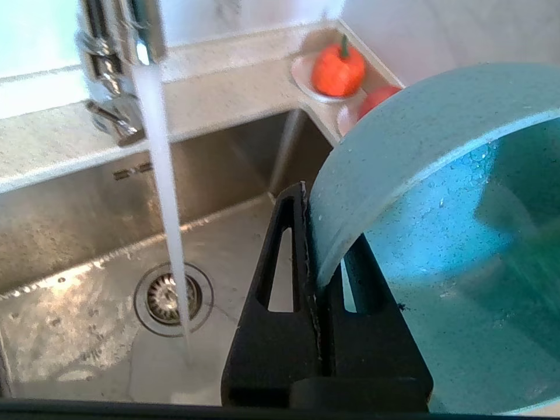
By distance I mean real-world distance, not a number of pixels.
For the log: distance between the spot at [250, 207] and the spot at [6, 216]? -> approximately 366 mm
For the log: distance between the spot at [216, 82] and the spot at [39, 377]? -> approximately 458 mm
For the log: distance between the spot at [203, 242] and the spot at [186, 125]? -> approximately 218 mm
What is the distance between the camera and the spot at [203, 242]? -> approximately 624 mm
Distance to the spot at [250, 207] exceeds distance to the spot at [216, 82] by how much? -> approximately 149 mm
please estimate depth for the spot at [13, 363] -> approximately 479 mm
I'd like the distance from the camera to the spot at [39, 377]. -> approximately 479 mm
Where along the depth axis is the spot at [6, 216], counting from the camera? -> approximately 416 mm
